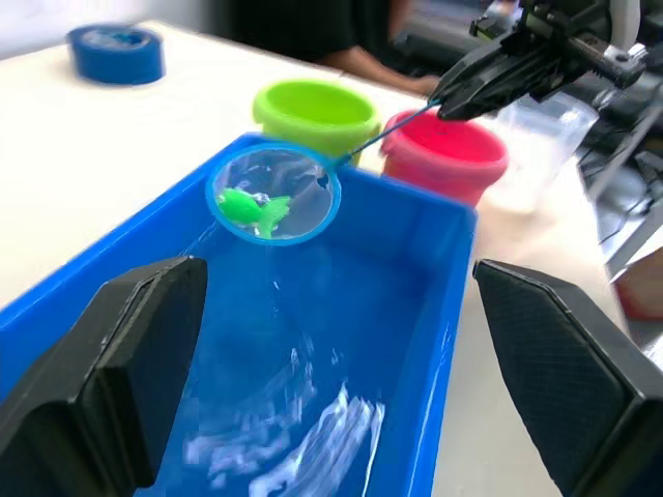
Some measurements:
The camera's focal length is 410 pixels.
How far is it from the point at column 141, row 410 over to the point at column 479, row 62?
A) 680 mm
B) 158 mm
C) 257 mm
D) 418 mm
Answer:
C) 257 mm
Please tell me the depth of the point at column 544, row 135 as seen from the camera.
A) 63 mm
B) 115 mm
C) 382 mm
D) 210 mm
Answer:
C) 382 mm
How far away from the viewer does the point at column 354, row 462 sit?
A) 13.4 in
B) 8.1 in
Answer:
B) 8.1 in
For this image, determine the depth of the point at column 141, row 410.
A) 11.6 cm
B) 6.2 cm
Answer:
B) 6.2 cm
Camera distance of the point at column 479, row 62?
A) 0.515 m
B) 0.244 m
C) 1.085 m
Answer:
B) 0.244 m
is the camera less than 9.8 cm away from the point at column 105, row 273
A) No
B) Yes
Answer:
A) No
